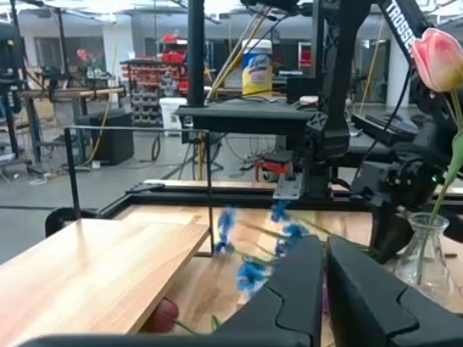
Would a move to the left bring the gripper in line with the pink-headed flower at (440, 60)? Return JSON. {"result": false}
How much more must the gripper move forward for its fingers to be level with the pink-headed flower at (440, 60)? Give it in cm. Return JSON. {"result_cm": 38.9}
